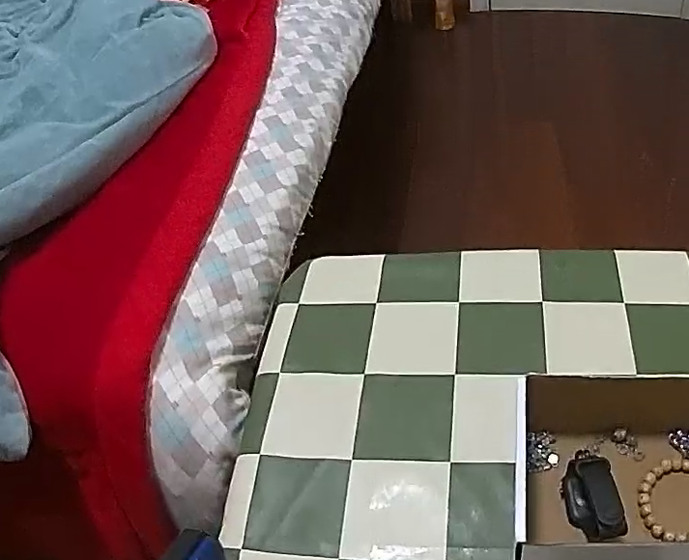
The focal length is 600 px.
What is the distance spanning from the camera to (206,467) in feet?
1.640

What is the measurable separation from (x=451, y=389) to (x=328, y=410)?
104 mm

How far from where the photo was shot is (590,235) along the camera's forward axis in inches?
47.60

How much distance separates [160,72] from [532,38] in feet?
5.293

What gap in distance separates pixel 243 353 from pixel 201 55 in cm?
55.1

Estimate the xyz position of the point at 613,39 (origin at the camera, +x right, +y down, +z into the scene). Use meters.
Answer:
(0.941, -0.933, 1.918)

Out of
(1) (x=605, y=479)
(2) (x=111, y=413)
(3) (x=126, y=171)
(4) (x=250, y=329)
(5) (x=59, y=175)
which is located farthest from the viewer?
(3) (x=126, y=171)

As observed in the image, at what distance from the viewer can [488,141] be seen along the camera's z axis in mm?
1523

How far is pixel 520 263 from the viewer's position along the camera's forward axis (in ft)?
1.825

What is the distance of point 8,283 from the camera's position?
607 mm

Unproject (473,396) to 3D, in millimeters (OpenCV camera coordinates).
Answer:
(104, 94, 463)

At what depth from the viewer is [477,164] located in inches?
57.12

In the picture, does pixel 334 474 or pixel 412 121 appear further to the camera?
pixel 412 121

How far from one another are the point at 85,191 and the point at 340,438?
0.461 m

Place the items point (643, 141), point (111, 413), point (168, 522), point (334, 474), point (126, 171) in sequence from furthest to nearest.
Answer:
point (643, 141) → point (126, 171) → point (168, 522) → point (111, 413) → point (334, 474)

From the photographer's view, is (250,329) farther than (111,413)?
Yes

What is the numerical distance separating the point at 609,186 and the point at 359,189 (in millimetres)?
606

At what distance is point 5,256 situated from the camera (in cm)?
64.2

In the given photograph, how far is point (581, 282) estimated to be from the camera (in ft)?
1.724

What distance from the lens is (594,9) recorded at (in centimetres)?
210.4

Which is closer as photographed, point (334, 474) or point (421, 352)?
point (334, 474)

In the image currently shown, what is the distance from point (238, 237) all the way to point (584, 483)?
1.477ft

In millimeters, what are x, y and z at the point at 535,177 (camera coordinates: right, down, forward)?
(456, -259, 1380)
